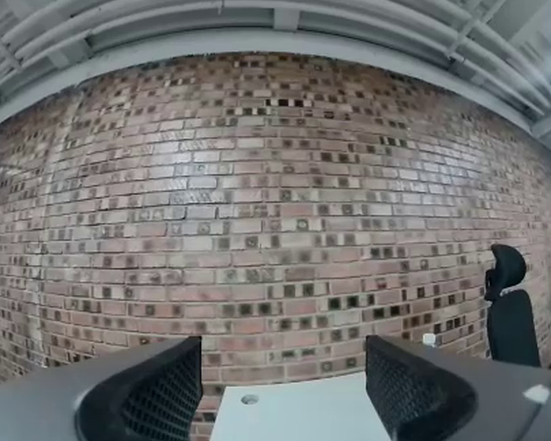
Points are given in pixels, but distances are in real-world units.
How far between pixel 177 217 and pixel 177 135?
0.371m

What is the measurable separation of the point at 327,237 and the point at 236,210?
354 millimetres

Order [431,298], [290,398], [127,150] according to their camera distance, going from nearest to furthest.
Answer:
[290,398]
[431,298]
[127,150]

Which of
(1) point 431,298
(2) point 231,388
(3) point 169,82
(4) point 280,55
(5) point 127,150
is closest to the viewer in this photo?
(2) point 231,388

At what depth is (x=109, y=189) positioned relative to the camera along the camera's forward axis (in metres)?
0.740

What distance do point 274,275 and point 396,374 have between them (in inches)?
26.03

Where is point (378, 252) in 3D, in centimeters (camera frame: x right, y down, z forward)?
(41.0, 12.1, 74.8)

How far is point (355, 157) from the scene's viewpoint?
0.852m

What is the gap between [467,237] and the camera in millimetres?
799

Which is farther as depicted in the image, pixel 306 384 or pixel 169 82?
pixel 169 82

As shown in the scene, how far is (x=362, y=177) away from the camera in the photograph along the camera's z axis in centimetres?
82.8

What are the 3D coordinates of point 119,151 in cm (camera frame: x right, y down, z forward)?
(-69.7, -32.2, 78.8)

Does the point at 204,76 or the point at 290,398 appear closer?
the point at 290,398

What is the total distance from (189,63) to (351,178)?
3.433 ft

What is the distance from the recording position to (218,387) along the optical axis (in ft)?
1.896

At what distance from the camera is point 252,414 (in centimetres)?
42.3

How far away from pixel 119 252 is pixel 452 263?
56.44 inches

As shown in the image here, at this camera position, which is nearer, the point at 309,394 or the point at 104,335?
the point at 309,394

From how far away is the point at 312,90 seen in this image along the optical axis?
93.8cm

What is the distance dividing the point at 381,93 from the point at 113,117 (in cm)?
140.3

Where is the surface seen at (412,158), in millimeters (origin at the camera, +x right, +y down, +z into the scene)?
(668, -319, 882)

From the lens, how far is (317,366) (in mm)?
621

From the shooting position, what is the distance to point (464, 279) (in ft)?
2.431
